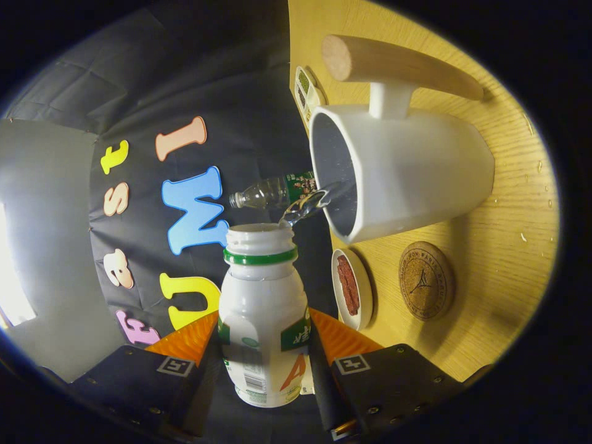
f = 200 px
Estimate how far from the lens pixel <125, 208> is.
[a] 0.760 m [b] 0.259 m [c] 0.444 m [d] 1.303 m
[a] 0.760 m
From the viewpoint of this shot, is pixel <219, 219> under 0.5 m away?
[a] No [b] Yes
[a] No
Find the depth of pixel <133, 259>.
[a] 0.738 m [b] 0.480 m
[a] 0.738 m
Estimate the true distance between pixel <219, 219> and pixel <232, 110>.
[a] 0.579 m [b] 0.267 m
[a] 0.579 m
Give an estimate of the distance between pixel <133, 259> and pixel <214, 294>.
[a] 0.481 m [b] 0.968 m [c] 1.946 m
[a] 0.481 m
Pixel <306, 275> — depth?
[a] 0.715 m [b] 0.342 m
[a] 0.715 m
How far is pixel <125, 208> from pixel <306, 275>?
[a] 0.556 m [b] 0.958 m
[b] 0.958 m
